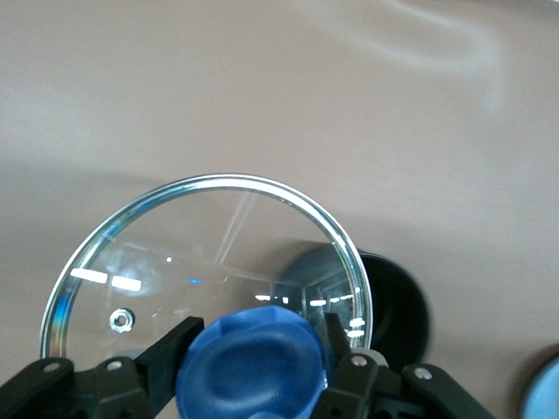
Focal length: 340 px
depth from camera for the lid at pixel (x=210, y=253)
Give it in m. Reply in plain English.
The camera is separated from the lid at pixel (x=210, y=253) by 0.384 m.
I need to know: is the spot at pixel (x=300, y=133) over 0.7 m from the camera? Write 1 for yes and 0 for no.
0
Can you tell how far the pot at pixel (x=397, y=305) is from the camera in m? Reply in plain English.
The depth of the pot at pixel (x=397, y=305) is 0.369 m.
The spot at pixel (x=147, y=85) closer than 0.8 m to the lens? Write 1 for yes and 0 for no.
1
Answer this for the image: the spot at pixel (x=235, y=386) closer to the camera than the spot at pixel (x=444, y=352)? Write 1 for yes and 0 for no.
1
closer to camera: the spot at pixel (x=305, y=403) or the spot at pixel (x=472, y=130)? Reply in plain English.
Between the spot at pixel (x=472, y=130) and the spot at pixel (x=305, y=403), the nearer to the camera turns out to be the spot at pixel (x=305, y=403).
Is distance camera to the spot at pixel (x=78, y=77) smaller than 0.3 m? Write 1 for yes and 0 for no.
0
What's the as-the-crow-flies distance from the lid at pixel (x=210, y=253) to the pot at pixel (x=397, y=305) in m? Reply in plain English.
The distance from the lid at pixel (x=210, y=253) to the pot at pixel (x=397, y=305) is 0.216 m.
